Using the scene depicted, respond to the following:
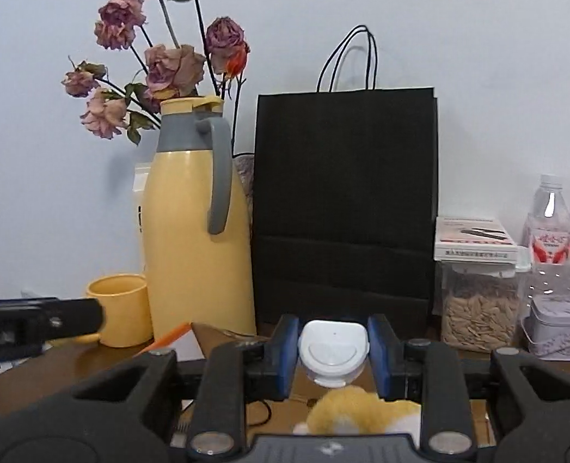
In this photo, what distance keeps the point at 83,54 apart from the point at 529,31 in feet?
3.097

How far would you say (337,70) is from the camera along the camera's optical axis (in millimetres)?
594

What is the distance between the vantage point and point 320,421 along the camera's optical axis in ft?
0.832

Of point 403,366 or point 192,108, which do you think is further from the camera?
point 192,108

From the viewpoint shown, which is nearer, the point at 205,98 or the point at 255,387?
the point at 255,387

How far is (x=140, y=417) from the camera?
0.065 metres

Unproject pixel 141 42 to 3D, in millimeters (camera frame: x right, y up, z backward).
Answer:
(-312, 391, -750)

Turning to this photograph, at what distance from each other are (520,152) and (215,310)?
0.470 meters

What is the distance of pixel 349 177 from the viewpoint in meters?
0.511

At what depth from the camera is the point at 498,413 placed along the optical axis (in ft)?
0.240

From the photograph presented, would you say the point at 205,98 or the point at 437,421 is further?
the point at 205,98

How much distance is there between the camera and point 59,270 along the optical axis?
3.317ft

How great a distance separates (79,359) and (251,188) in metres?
0.342

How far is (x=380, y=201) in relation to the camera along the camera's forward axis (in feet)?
1.623

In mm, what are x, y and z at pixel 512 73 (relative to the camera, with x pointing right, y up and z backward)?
(323, 231, -486)

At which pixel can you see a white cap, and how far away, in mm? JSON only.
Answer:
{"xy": [332, 350], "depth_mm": 119}

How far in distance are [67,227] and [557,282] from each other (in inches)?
42.20

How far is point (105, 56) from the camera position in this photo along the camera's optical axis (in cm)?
80.5
